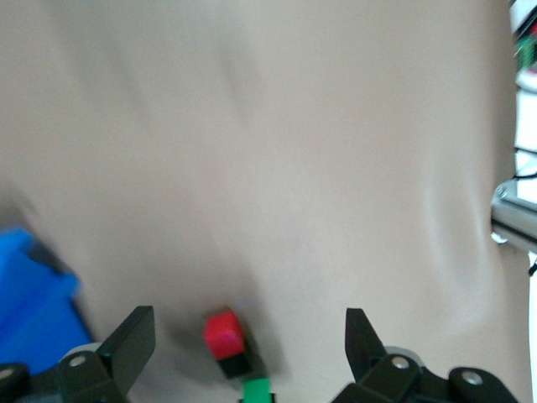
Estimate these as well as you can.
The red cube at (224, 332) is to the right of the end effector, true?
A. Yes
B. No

B. No

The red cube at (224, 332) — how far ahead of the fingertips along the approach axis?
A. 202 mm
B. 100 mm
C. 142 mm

A. 202 mm

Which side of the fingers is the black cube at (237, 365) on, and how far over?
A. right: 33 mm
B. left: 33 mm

B. left: 33 mm

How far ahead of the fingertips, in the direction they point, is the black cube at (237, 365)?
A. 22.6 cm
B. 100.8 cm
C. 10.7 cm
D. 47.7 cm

A. 22.6 cm

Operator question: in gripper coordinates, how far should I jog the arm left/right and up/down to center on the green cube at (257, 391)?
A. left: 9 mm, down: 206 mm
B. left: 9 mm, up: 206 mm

A. left: 9 mm, down: 206 mm

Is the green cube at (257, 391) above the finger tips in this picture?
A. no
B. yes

A. no

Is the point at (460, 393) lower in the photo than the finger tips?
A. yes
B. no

A. yes

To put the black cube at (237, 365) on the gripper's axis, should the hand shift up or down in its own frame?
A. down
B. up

A. down

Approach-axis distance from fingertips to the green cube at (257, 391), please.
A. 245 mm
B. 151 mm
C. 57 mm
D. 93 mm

A. 245 mm

